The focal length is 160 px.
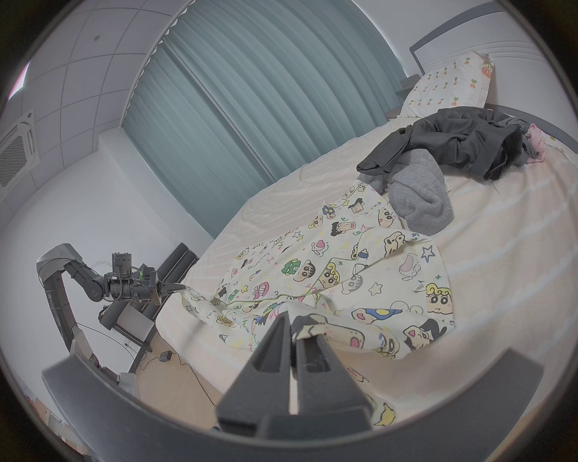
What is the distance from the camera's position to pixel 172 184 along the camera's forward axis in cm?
203.4

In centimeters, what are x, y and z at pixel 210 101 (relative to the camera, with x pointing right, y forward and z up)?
(-84.2, 125.2, 139.8)

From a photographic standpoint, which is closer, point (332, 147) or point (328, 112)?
point (328, 112)

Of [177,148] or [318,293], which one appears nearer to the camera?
[318,293]

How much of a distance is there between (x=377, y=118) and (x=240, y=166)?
154.3 centimetres

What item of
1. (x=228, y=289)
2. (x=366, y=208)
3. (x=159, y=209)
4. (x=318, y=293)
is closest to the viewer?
(x=318, y=293)

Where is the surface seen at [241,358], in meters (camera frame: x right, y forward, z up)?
(-0.089, 0.236, -0.240)

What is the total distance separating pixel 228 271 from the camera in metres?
0.571

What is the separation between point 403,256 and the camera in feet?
0.693

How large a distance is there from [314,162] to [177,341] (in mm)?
1357

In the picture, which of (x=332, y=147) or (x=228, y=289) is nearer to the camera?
(x=228, y=289)

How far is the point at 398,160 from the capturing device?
288 millimetres

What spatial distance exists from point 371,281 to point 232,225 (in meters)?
1.129

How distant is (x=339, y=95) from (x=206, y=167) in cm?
170.9

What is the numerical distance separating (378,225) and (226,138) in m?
1.832

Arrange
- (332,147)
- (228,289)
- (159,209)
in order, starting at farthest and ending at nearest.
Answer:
(159,209)
(332,147)
(228,289)

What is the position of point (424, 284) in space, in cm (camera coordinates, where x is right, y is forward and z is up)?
(17.5, 15.5, -6.8)

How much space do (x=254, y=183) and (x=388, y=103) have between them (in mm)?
1669

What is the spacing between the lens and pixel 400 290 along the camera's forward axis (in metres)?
0.176

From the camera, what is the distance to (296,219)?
1.832ft

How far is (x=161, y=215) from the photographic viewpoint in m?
2.015

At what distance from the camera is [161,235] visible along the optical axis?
1.976 meters

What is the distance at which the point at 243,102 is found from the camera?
4.079 feet
